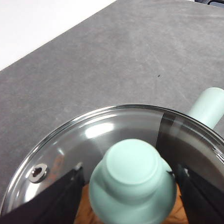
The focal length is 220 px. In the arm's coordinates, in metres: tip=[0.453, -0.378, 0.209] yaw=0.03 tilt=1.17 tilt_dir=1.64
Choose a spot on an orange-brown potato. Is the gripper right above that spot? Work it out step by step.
Orange-brown potato: at (88, 221)
Spot straight below the gripper: (132, 171)
Error right in the picture ≈ -0.028 m
Error up in the picture ≈ -0.015 m
Picture right, in the arm's axes = (cos(yaw), sin(yaw)) = (cos(0.03), sin(0.03)) = (1.000, 0.030)
Picture up, in the arm's axes = (-sin(yaw), cos(yaw)) = (-0.030, 1.000)
Move = error right · picture right + error up · picture up = -0.028 · (1.000, 0.030) + (-0.015) · (-0.030, 1.000) = (-0.028, -0.016) m
New position = tip + move = (0.453, -0.378) + (-0.028, -0.016) = (0.425, -0.394) m
Distance to move = √((-0.028)² + (-0.016)²) = 0.032 m
Lined up (within 0.02 m)? 0.032 ≥ 0.02, so no
